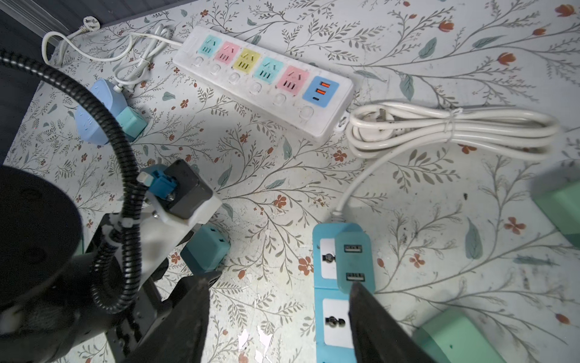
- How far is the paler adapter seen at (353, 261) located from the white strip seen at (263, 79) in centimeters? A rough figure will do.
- Looks like 23 cm.
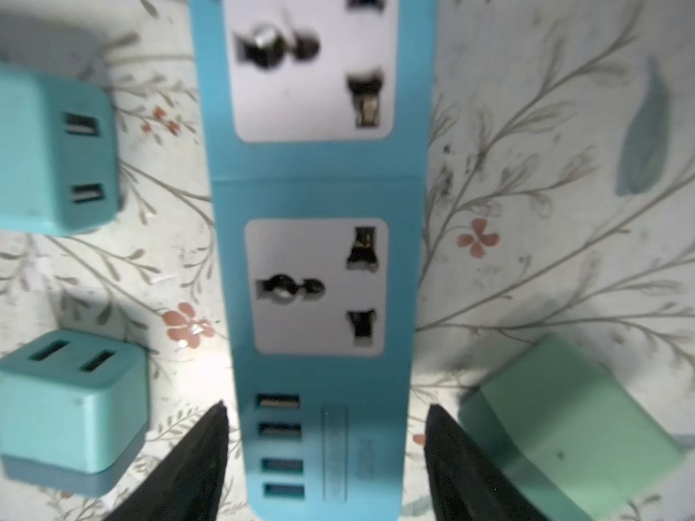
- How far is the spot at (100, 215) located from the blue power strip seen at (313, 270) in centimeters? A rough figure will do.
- Looks like 7 cm.
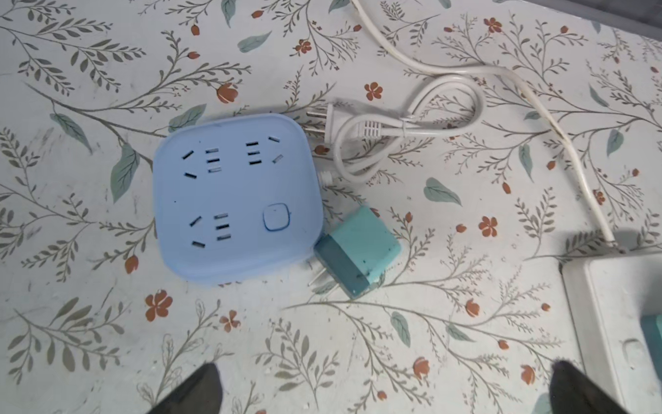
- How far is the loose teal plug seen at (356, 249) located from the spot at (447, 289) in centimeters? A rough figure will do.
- Looks like 8 cm.
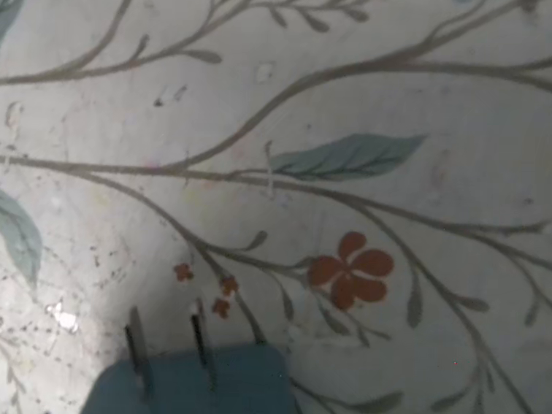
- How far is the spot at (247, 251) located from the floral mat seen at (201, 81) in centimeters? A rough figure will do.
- Looks like 3 cm.
